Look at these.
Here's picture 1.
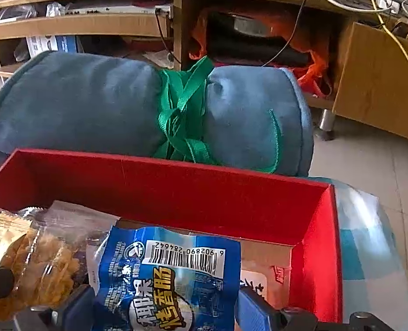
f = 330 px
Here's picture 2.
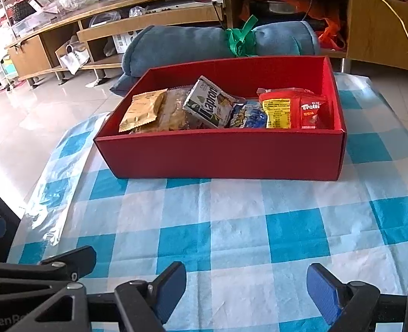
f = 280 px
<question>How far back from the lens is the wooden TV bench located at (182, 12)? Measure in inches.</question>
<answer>35.3</answer>
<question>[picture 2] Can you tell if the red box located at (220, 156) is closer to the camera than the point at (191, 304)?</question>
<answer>No</answer>
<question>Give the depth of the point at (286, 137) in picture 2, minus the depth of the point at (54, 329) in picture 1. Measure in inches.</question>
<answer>7.3</answer>
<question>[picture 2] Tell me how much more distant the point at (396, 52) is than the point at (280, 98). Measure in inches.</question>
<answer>15.7</answer>
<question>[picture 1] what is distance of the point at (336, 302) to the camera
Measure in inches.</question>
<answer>6.4</answer>
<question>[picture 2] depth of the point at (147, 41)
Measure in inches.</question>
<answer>18.9</answer>
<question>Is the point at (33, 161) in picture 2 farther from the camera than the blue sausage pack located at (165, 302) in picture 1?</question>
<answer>Yes</answer>
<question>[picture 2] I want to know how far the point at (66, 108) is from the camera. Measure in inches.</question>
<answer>49.1</answer>
